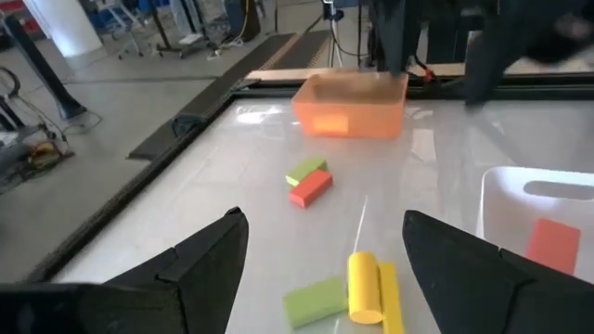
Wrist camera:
If we only count the gripper's forward direction, how far is the yellow block at <364, 277> from the fingertips?
A: 13 cm
B: 29 cm
C: 130 cm
D: 61 cm
=> A: 13 cm
Is the yellow block at <364, 277> to your left, gripper-wise?
A: Yes
B: No
=> B: No
Distance from the jaw tips to the red block at <314, 185> along the approach axis?
A: 14 cm
B: 29 cm
=> B: 29 cm
